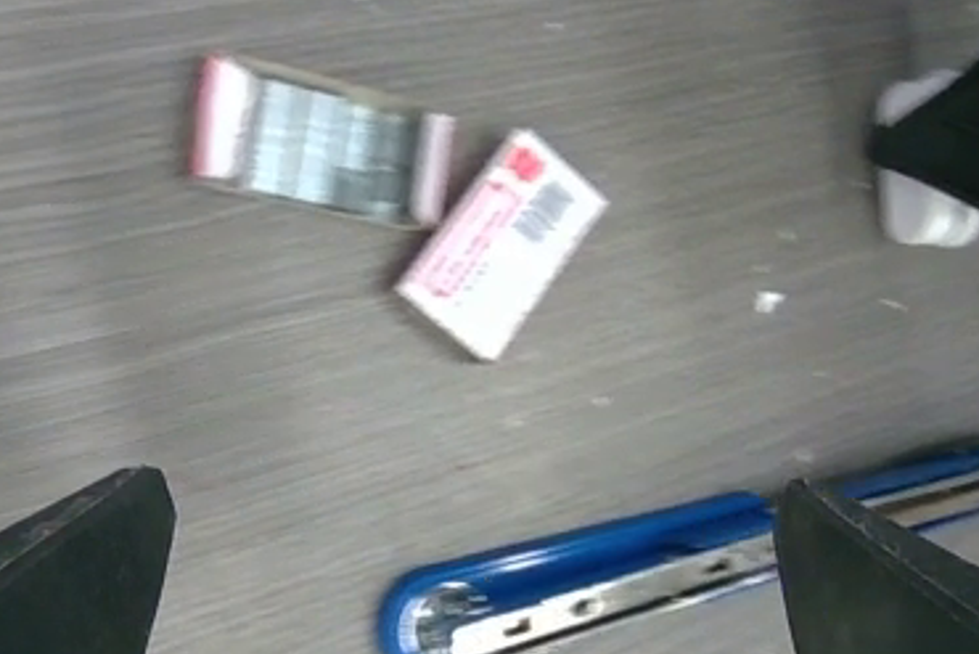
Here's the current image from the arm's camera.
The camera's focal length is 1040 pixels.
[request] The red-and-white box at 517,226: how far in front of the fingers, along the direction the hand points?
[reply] 16.8 centimeters.
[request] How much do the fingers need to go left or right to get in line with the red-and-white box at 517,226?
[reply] For the red-and-white box at 517,226: 1.2 centimeters to the right.
